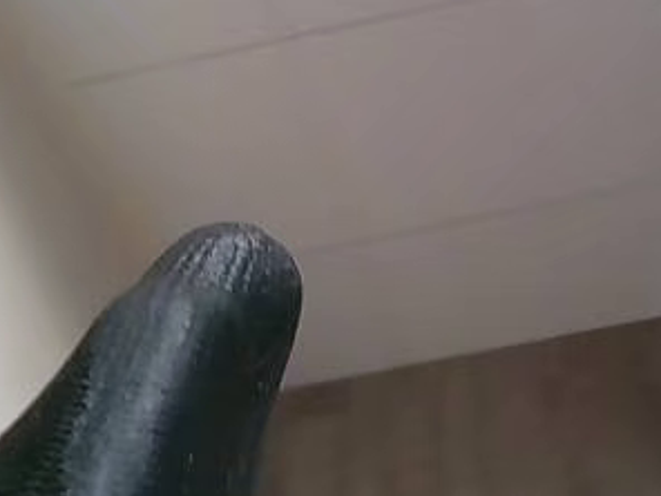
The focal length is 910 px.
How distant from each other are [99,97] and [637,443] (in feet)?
1.95

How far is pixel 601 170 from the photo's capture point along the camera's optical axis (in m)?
0.83

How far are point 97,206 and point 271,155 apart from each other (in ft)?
0.56

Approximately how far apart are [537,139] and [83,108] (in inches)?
15.50

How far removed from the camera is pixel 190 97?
0.80 m

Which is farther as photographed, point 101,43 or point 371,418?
point 371,418

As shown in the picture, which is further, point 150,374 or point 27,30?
point 27,30

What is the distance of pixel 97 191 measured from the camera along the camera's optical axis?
86.8 cm

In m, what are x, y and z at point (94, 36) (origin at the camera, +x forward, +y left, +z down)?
(0.772, 0.190, -0.173)

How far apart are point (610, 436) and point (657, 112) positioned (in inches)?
12.90

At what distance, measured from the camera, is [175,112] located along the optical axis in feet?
2.65

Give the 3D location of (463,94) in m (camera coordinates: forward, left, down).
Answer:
(0.774, -0.114, -0.131)

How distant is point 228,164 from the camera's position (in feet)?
2.75

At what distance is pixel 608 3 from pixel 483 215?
0.24m

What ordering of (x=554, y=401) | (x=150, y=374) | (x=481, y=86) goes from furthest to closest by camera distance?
(x=554, y=401), (x=481, y=86), (x=150, y=374)

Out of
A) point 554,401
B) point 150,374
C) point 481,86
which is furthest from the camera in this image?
point 554,401

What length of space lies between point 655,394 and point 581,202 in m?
0.22

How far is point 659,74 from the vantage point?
75.5 cm

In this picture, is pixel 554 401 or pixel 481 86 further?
pixel 554 401

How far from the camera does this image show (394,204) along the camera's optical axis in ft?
2.81

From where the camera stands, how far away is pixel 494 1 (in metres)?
0.72

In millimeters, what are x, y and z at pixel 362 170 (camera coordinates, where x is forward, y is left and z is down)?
(833, -30, -69)

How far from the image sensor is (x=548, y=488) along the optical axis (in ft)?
2.89
